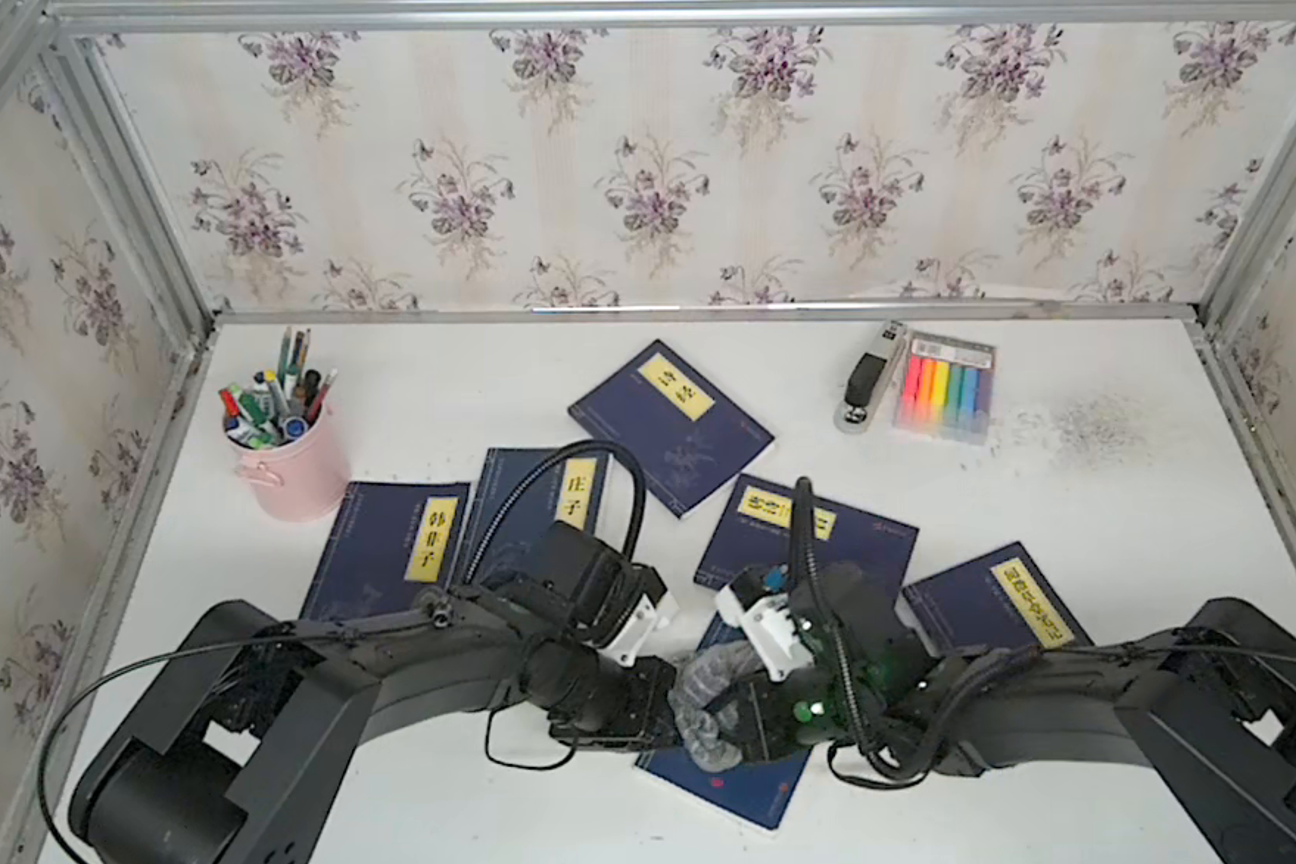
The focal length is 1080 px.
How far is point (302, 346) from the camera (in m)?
0.997
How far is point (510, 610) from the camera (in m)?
0.727
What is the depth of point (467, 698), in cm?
64.1
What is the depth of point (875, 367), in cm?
112.6
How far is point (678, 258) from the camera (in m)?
1.238
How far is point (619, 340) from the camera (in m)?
1.280
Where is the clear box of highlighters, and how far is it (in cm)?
(946, 386), 115.9 cm
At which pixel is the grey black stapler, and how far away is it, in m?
(868, 390), 1.101 m
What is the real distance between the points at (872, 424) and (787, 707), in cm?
40.7
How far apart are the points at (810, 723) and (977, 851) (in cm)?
19.0
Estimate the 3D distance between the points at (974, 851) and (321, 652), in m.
0.577
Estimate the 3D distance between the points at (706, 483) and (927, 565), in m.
0.228
